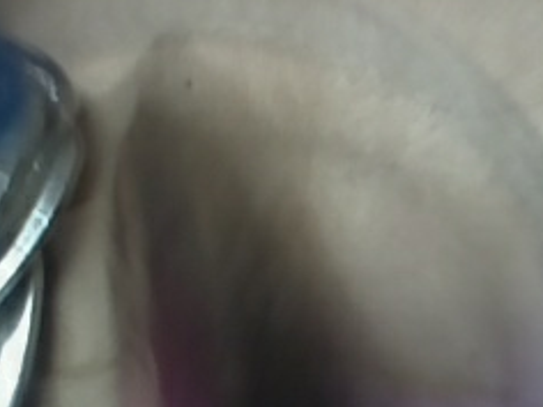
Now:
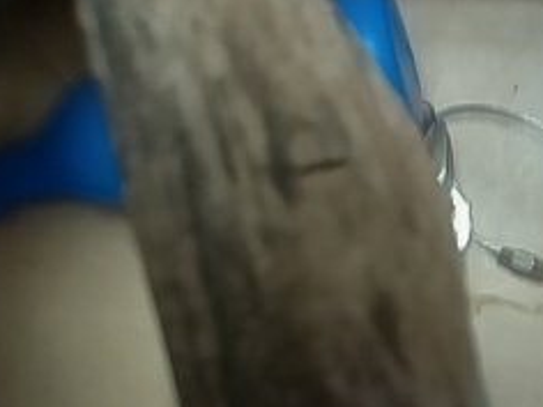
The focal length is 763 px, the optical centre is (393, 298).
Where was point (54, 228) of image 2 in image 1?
out of view
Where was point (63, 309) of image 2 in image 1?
out of view
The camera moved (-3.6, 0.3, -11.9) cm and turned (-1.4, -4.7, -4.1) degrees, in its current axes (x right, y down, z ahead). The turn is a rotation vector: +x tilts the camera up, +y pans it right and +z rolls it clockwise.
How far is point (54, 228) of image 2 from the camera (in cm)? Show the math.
Match in image 1: out of view, so can't triangulate
Estimated depth ≈ 19.1 cm
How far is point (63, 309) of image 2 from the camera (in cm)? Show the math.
Match in image 1: out of view, so can't triangulate
Estimated depth ≈ 19.1 cm
